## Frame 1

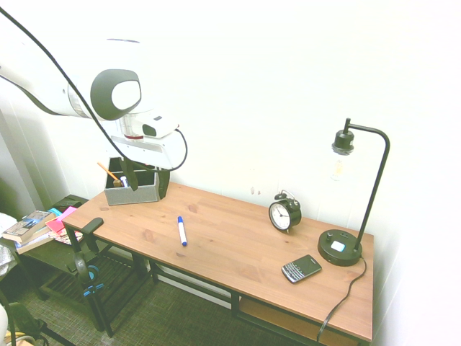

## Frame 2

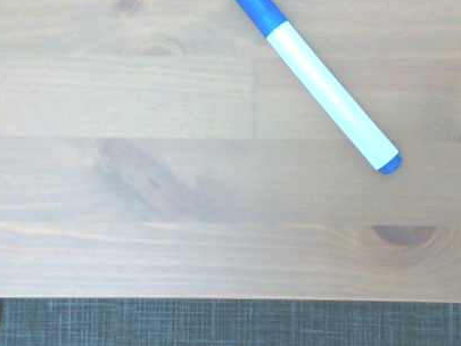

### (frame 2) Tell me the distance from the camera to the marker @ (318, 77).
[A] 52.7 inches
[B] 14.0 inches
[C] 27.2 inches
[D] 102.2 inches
[B] 14.0 inches

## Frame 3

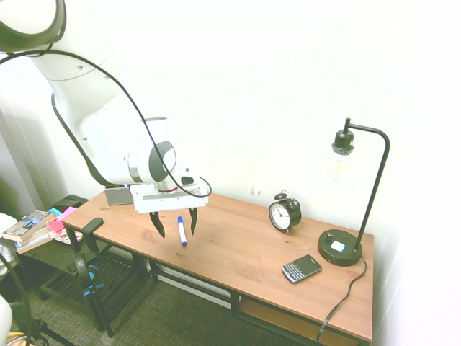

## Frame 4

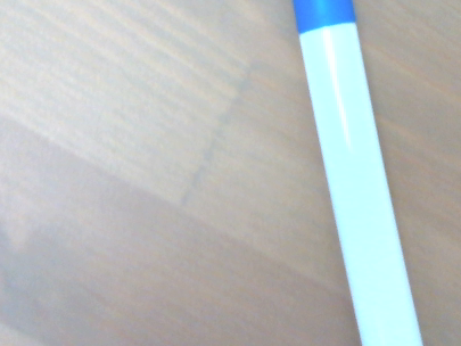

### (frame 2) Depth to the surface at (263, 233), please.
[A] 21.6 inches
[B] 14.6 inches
[B] 14.6 inches

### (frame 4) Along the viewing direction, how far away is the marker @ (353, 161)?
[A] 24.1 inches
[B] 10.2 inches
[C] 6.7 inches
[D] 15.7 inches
[C] 6.7 inches

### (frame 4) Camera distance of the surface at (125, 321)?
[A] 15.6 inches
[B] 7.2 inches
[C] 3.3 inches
[B] 7.2 inches

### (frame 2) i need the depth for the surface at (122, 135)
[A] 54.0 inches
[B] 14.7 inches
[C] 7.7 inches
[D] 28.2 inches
[B] 14.7 inches

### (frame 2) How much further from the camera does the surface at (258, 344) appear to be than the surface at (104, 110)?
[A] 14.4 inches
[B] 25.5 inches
[B] 25.5 inches

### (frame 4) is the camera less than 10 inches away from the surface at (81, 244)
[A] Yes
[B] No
[A] Yes

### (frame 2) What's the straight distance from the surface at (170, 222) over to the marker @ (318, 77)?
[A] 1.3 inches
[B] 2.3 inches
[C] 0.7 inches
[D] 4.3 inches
[D] 4.3 inches

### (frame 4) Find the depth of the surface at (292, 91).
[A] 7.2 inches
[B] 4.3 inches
[A] 7.2 inches

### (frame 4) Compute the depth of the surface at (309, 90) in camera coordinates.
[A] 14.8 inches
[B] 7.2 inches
[B] 7.2 inches

